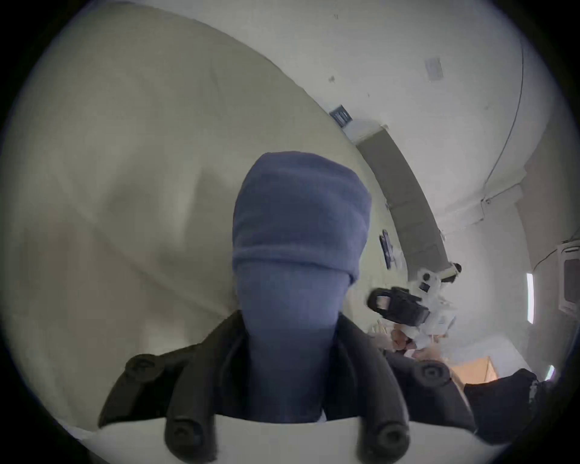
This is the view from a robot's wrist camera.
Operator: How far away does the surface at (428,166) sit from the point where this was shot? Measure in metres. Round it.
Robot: About 1.71 m from the camera.
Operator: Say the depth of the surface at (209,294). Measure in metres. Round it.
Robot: About 0.12 m from the camera.
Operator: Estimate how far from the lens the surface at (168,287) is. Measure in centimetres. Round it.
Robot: Maybe 10 cm.
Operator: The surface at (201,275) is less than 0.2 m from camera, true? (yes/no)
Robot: yes
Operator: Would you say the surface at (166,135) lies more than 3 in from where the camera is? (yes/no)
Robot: yes
